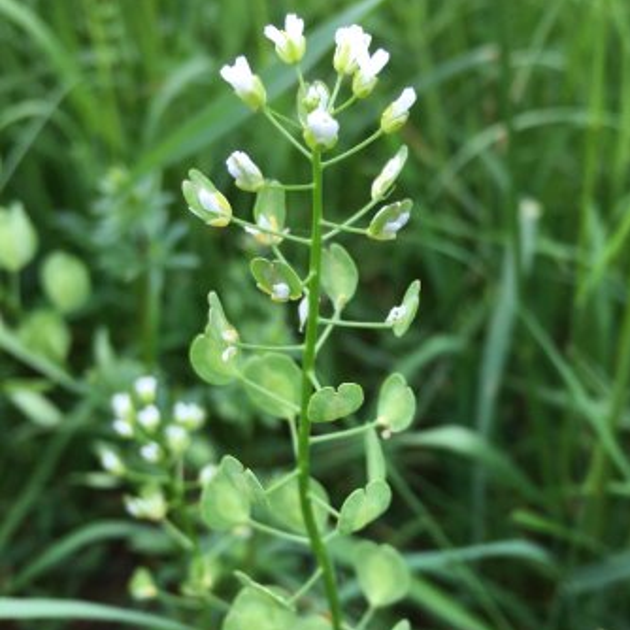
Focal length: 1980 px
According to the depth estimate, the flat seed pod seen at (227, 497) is 31.7 centimeters from the camera.
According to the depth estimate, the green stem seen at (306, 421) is 29.4 centimeters from the camera.
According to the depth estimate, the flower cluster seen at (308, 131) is 27.1 centimeters from the camera.
